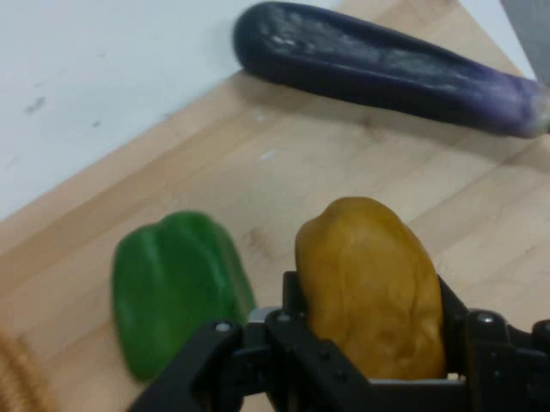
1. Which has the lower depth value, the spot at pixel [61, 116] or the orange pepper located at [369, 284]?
The orange pepper located at [369, 284].
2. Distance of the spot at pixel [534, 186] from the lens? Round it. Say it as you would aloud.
Thirty-one centimetres.
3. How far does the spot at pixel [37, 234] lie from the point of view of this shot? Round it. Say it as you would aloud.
Thirty-two centimetres.
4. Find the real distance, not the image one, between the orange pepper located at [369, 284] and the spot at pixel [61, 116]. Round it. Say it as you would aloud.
Twenty-seven centimetres.
